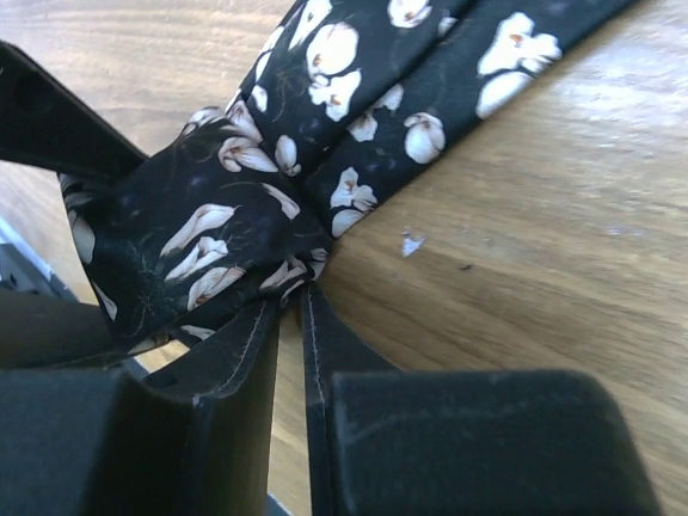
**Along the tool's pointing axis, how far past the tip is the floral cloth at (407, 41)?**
The floral cloth at (407, 41) lies ahead of the gripper tips, along the gripper axis, by 24 mm.

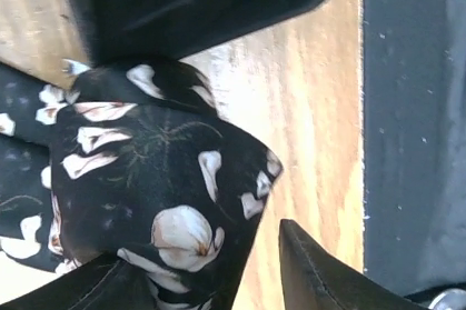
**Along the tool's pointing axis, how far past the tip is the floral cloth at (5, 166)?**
The floral cloth at (5, 166) lies ahead of the gripper tips, along the gripper axis, by 13 mm.

